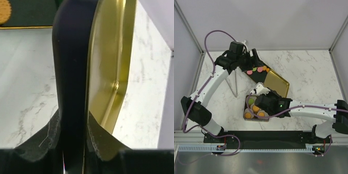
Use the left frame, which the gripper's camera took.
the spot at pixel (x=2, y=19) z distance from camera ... 11 inches
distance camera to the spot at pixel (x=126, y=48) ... 10 inches
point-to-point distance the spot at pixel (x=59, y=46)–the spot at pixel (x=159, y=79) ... 26 inches
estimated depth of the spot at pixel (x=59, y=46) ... 3 inches
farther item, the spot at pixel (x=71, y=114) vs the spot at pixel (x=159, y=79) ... The spot at pixel (x=159, y=79)
